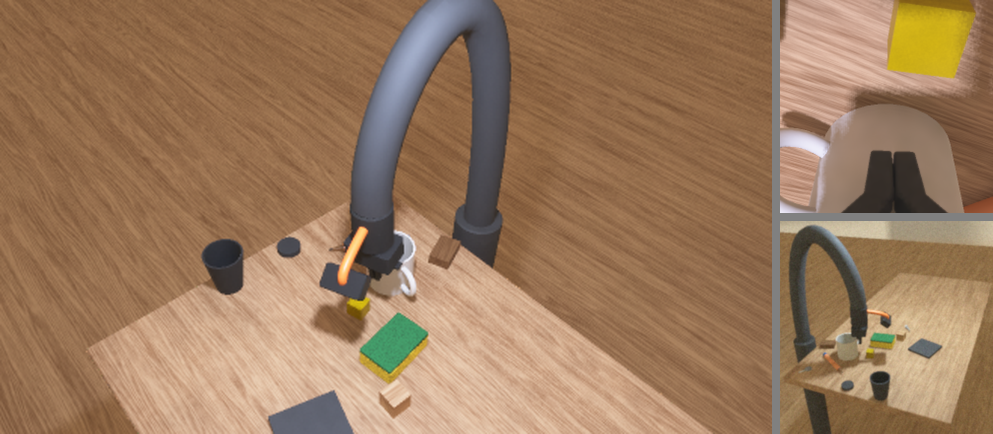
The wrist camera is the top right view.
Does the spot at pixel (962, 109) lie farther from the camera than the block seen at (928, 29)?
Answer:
Yes.
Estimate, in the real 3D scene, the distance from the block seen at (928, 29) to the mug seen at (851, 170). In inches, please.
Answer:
2.7 inches.
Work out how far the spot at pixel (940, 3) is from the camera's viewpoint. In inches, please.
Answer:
4.7 inches.
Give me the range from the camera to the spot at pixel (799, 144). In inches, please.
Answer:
6.4 inches.
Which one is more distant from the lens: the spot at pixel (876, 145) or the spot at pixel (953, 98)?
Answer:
The spot at pixel (953, 98).
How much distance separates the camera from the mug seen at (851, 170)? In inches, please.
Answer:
5.6 inches.
